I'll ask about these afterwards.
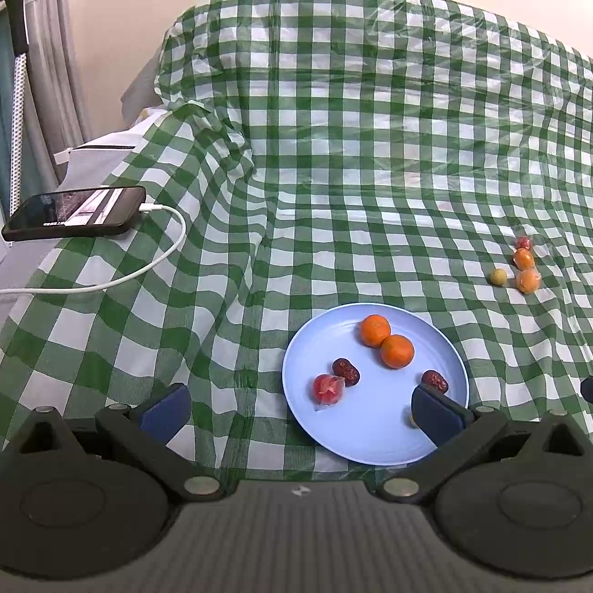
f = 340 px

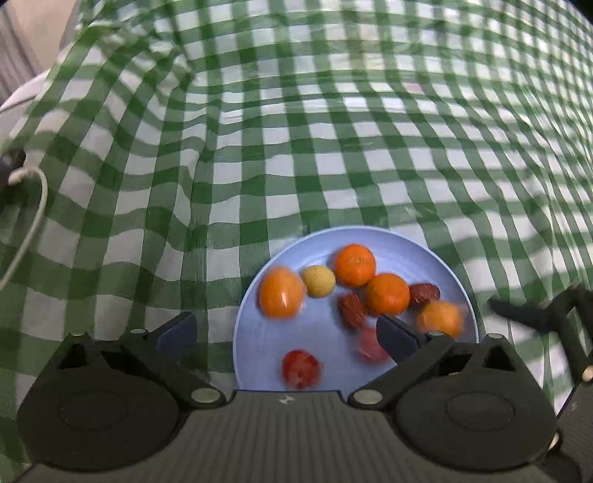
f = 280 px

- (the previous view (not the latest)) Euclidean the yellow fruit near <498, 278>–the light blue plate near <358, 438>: 13.5 inches
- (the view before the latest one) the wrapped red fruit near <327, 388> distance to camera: 12.5 inches
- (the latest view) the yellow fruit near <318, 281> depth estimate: 8.7 inches
